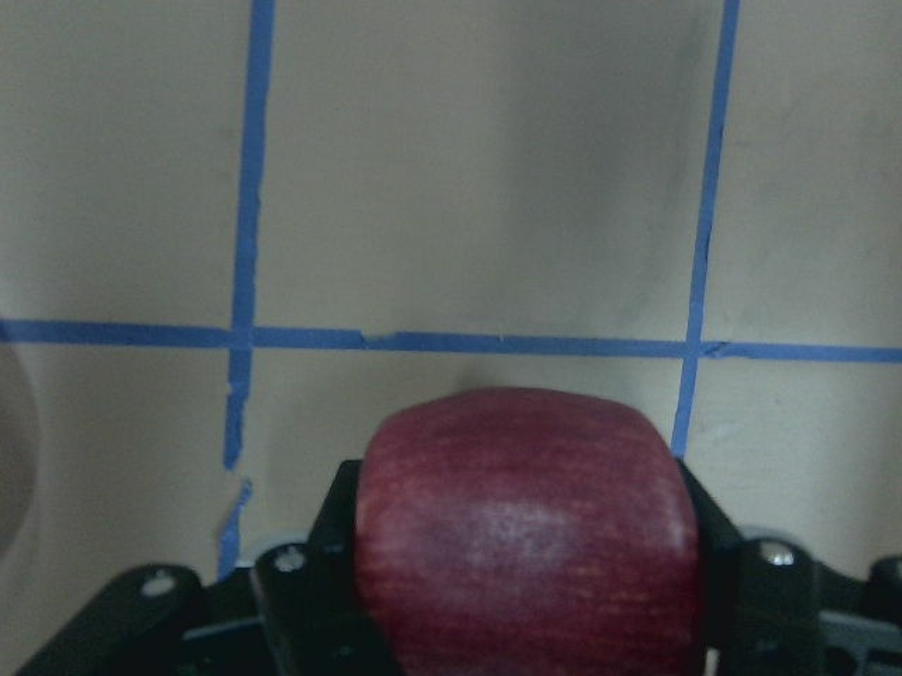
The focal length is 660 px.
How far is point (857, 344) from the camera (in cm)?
41.2
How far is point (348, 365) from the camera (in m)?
0.315
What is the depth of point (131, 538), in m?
0.295
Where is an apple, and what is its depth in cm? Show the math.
Location: (527, 534)
Opposite edges: (355, 531), (696, 531)
Size in the image = 696 - 355 = 341 px
Real size ≈ 6.2 cm
Depth = focal length · real size / size in the image = 660 · 6.2 / 341 = 12.0 cm
